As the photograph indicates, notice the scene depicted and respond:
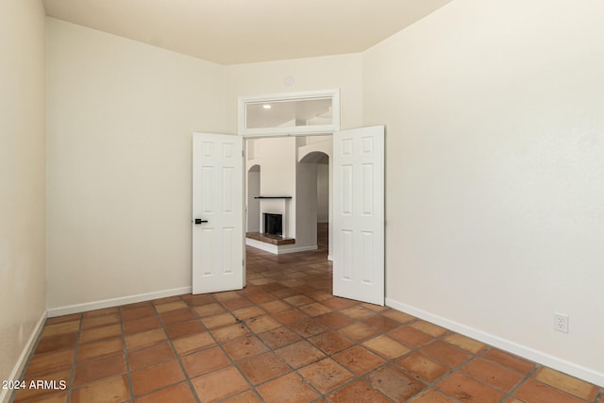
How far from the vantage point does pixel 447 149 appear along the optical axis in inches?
111

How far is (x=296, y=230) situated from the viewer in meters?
6.66

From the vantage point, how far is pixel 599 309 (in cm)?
197

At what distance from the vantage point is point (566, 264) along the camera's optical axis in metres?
2.10

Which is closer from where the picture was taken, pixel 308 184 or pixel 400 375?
pixel 400 375

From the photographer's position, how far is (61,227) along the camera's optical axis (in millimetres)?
3092

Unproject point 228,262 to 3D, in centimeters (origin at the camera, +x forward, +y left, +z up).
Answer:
(393, 96, -80)

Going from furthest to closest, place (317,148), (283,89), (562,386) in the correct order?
(317,148) → (283,89) → (562,386)

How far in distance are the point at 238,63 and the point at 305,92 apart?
39.9 inches

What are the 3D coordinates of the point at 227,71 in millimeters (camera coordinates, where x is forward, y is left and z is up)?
(4074, 1003, 1763)

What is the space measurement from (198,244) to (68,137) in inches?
69.8

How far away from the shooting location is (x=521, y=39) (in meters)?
2.31

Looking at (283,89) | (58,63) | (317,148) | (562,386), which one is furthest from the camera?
(317,148)

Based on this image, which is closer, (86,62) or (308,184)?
(86,62)

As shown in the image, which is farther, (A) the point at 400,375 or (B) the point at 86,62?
(B) the point at 86,62

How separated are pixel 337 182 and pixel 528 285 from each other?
6.93ft

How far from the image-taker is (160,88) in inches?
143

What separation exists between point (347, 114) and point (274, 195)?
146 inches

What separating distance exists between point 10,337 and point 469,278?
11.2 ft

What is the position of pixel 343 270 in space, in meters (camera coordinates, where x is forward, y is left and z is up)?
(3.70, -0.52, -0.85)

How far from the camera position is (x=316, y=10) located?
2920mm

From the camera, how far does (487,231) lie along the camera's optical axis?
2523mm

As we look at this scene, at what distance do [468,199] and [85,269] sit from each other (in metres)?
3.89
